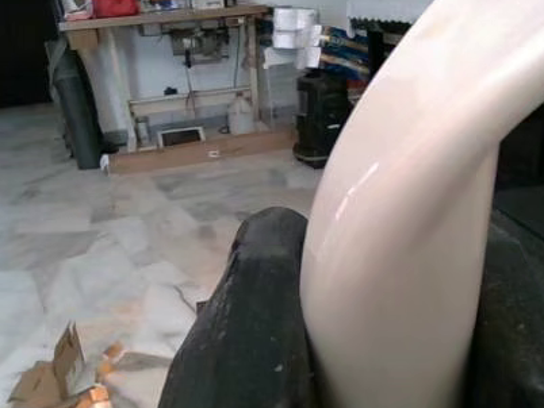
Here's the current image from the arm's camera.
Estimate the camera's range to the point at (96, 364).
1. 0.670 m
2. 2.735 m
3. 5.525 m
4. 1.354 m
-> 4. 1.354 m
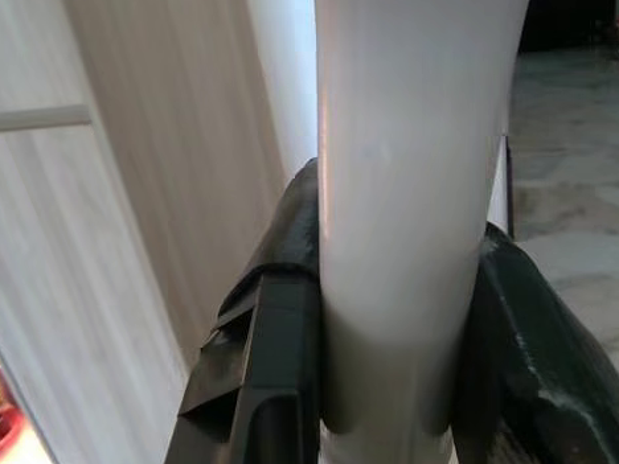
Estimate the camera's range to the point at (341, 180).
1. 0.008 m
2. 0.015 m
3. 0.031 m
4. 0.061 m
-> 4. 0.061 m
